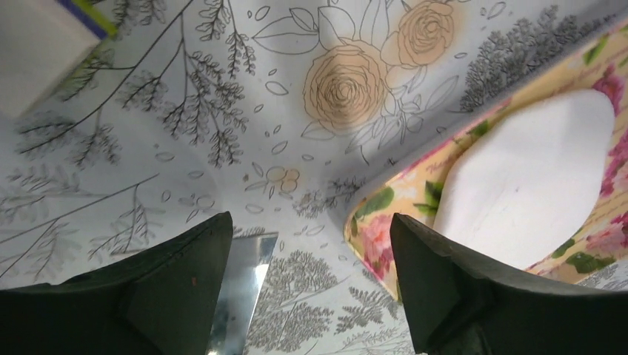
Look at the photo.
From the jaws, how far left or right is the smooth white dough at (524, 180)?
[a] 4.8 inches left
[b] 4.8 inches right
[b] 4.8 inches right
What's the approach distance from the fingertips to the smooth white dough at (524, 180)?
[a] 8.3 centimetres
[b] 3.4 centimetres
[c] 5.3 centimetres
[b] 3.4 centimetres
